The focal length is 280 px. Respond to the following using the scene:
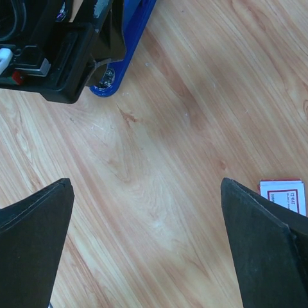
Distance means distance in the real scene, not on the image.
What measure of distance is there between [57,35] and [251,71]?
0.19m

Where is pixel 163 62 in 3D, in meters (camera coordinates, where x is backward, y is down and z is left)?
(-0.291, -0.097, -0.010)

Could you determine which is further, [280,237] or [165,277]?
[165,277]

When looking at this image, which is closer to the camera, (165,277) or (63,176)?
(165,277)

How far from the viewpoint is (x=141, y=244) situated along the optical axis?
11.93 inches

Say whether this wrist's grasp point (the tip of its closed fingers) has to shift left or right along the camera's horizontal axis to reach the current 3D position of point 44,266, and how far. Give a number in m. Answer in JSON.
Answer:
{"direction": "left", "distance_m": 0.034}

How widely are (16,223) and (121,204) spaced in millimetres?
223

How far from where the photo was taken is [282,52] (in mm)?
266

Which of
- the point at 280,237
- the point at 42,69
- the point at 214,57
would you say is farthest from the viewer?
the point at 214,57

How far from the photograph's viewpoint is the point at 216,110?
28.1 centimetres

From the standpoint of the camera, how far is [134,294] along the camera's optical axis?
30.7 cm

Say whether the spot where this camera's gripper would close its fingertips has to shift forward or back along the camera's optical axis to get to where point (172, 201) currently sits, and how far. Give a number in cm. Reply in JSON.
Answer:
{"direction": "forward", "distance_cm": 14.5}

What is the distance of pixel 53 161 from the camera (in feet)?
1.06

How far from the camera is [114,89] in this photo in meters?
0.30

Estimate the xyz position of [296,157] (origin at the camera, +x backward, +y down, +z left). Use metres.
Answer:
(-0.267, 0.003, -0.136)

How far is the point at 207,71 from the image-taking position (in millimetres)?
282

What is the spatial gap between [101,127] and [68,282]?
189 millimetres

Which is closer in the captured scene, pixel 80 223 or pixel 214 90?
pixel 214 90

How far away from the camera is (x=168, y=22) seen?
0.29 m

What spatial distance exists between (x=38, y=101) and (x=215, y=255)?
0.874 ft

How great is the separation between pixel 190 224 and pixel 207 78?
15.2 cm

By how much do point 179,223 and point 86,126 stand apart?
0.15m

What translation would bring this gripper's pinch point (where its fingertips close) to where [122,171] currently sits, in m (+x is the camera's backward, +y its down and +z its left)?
(-0.156, 0.002, 0.025)

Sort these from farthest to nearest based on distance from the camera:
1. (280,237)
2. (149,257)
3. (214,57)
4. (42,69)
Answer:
(149,257)
(214,57)
(42,69)
(280,237)

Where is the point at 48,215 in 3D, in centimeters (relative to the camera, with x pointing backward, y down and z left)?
(-11.2, 2.5, 4.3)

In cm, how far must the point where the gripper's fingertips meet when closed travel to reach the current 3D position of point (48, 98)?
7.8

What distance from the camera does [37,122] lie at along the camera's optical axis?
325 mm
